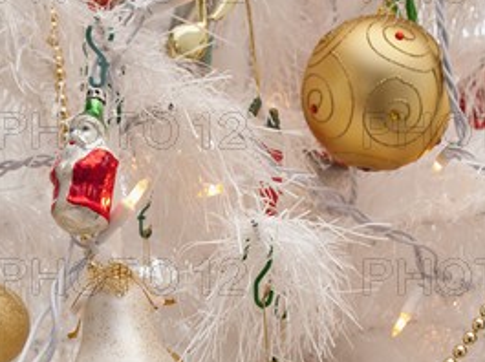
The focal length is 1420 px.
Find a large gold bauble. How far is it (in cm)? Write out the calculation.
Pixel: (376, 94)
Opposite edges: (372, 17), (379, 170)
Size in the image = √((379 - 372)² + (170 - 17)²) = 153 px
True size ≈ 7.6 cm
Depth = focal length × true size / size in the image = 1420 × 7.6 / 153 = 70.5 cm
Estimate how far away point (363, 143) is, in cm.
70.0
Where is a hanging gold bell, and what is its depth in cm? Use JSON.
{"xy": [119, 339], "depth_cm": 63.7}
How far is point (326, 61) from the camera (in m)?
0.704
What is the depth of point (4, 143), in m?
0.729
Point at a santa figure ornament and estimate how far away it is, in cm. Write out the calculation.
Pixel: (85, 174)
Opposite edges: (79, 240), (94, 90)
Size in the image = √((94 - 79)² + (240 - 90)²) = 151 px
True size ≈ 6.5 cm
Depth = focal length × true size / size in the image = 1420 × 6.5 / 151 = 61.1 cm
